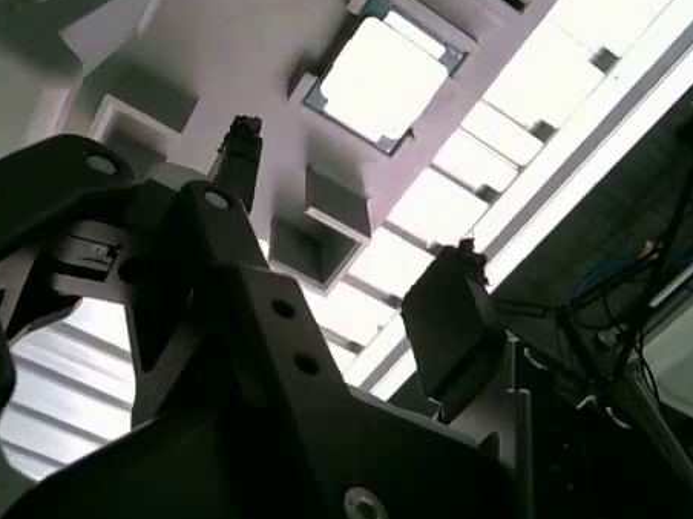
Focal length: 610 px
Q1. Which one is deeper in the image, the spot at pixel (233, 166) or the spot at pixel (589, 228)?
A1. The spot at pixel (589, 228)

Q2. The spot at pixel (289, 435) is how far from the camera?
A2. 2.7 inches

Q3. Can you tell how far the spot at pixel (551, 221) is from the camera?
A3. 12.7 inches

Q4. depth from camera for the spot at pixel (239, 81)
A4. 10.6 inches

